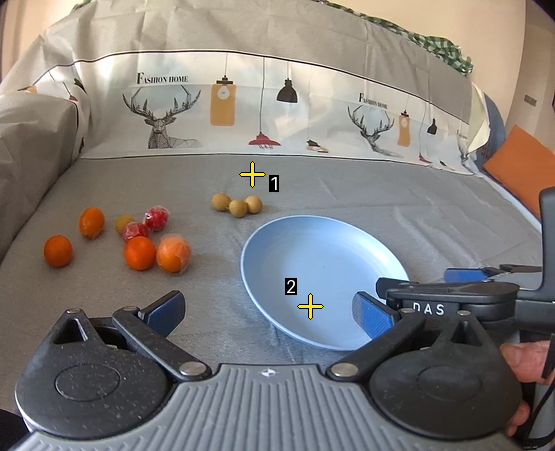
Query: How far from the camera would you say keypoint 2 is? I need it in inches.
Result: 10.3 inches
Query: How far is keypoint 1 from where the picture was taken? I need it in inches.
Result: 19.0 inches
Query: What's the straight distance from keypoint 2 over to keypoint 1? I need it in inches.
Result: 11.8 inches
